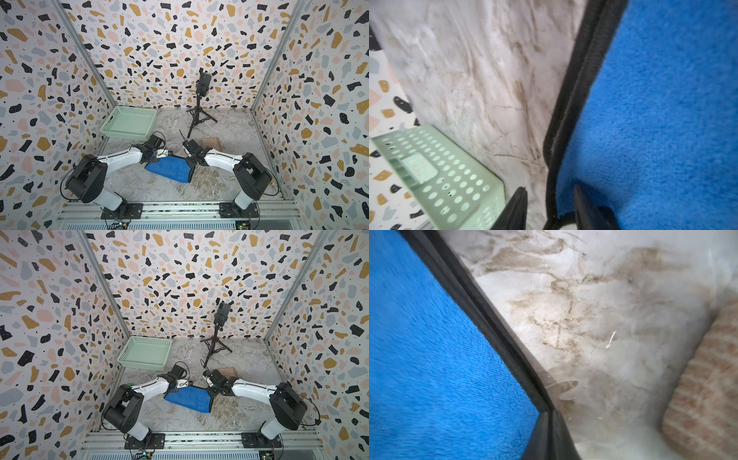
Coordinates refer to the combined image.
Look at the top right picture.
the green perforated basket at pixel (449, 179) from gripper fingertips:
18cm
